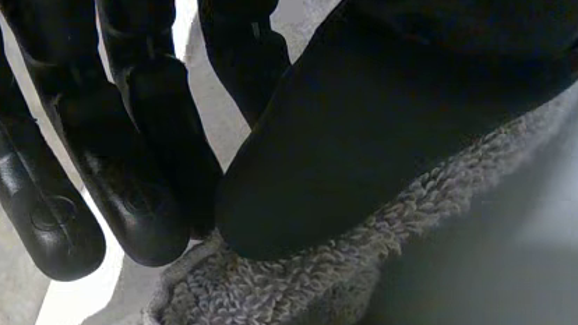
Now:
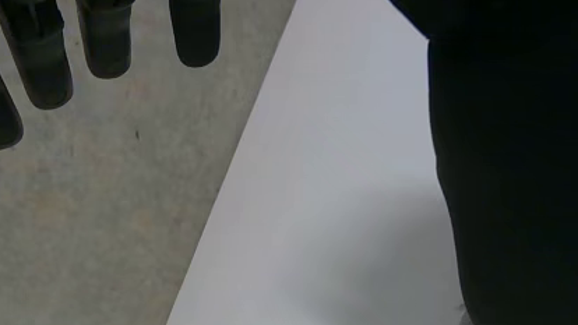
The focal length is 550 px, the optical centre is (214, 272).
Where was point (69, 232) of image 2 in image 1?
out of view
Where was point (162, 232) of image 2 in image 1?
out of view
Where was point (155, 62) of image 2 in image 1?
out of view
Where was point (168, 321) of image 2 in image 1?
out of view
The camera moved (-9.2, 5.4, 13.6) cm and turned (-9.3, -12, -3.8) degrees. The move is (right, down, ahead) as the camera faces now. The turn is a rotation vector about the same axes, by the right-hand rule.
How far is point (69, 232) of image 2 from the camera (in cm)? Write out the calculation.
Match in image 1: out of view, so can't triangulate
Estimated depth ≈ 53.8 cm
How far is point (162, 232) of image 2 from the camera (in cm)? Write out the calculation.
Match in image 1: out of view, so can't triangulate
Estimated depth ≈ 56.5 cm
